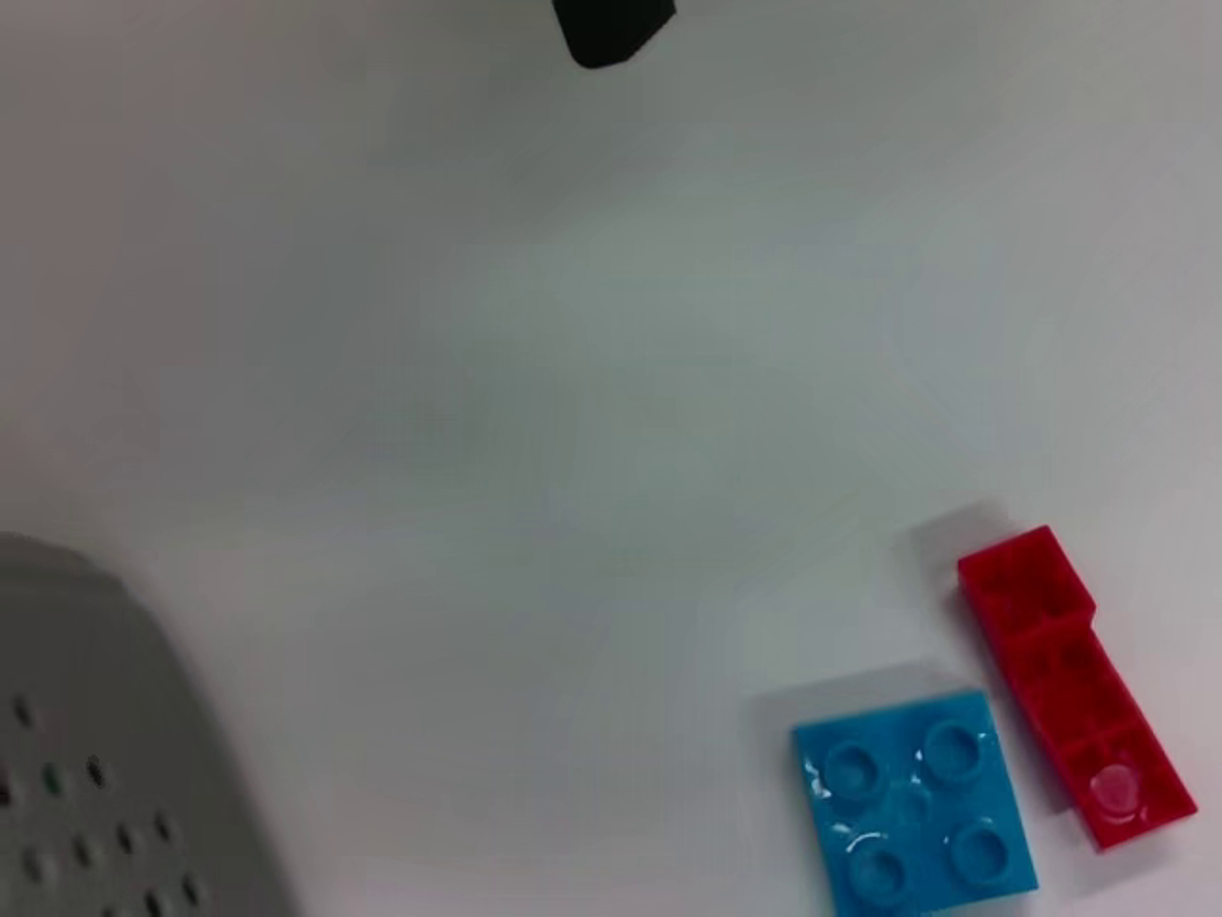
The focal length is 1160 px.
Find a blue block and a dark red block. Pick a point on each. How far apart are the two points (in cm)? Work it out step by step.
Blue block: pixel (909, 791), depth ≈ 18.6 cm
Dark red block: pixel (1033, 606), depth ≈ 18.6 cm
Offset across the image ≈ 3.5 cm
Depth offset = 18.6 - 18.6 = 0.0 cm
Straight-line distance = √(offset across the image² + depth offset²) = √(3.5² + 0.0²) = 3.5 cm
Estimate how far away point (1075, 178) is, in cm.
20.5
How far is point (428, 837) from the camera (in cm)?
20.7
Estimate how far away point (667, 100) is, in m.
0.220
